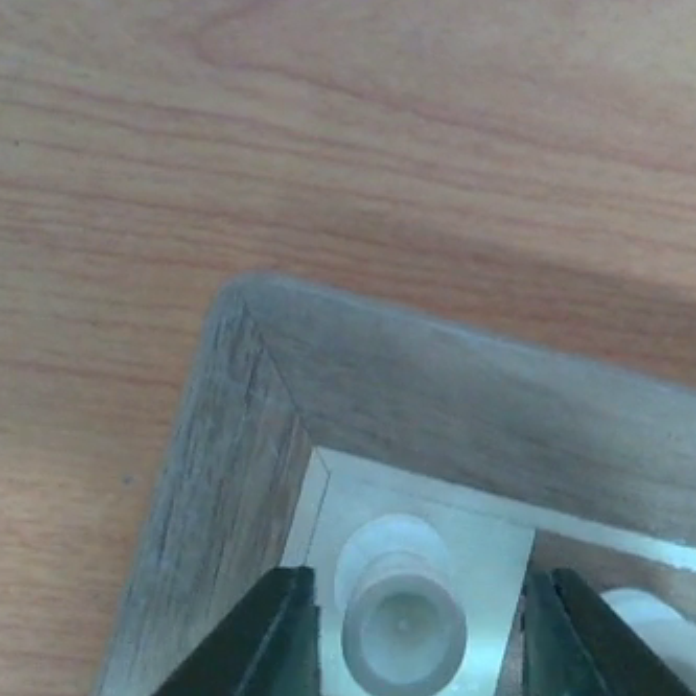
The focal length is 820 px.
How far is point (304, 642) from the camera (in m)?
0.089
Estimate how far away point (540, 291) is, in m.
0.145
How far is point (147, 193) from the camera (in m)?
0.142
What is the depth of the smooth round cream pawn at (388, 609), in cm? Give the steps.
Physical size ≈ 1.2 cm
Opposite edges: (344, 616), (458, 599)
Apparent size = sqrt((458 - 344)^2 + (616 - 599)^2) = 115 px
Distance from the camera = focal length * physical size / apparent size = 820 * 1.2 / 115 = 8.6 cm
